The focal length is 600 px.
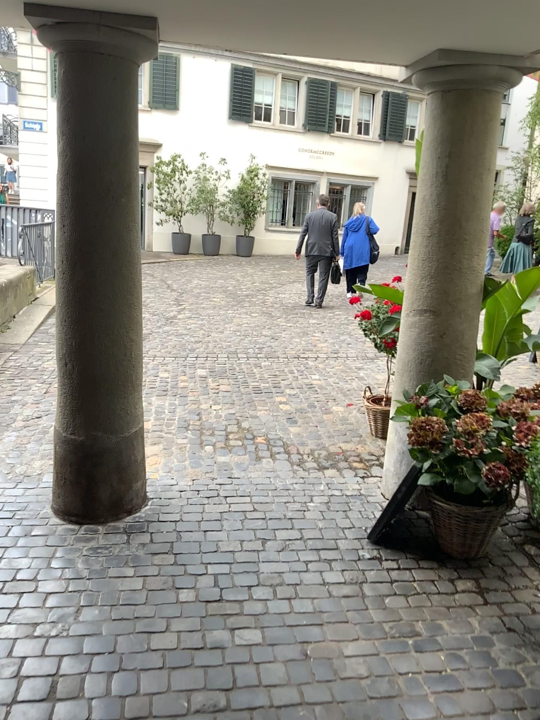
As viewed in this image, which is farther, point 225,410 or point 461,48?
point 225,410

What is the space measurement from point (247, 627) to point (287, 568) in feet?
1.35

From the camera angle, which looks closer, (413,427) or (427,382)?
(413,427)

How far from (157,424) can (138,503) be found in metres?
1.30

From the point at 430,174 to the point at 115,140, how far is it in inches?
57.8

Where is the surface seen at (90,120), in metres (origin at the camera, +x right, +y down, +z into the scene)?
(-0.74, -0.96, 2.48)

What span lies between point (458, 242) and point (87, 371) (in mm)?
1818

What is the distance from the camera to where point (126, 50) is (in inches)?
94.3

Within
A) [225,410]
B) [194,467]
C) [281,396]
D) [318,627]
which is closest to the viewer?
[318,627]

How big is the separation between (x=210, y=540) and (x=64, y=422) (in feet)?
2.85

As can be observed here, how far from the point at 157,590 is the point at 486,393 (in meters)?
1.70

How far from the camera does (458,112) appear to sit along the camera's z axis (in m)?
2.72

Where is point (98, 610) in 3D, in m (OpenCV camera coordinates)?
(-0.62, 0.94, 2.18)

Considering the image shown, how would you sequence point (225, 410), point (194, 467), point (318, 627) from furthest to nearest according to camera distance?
point (225, 410) → point (194, 467) → point (318, 627)

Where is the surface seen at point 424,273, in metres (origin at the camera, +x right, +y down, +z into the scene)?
(0.77, -0.39, 2.96)

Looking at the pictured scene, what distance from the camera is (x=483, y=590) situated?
2.43 metres

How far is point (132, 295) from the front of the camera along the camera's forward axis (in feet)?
8.79

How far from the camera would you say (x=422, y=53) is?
8.55ft

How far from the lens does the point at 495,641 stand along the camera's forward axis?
2135mm

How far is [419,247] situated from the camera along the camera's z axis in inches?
117

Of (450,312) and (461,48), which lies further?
(450,312)

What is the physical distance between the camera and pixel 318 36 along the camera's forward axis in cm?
241

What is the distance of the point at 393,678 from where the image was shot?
1.93 m
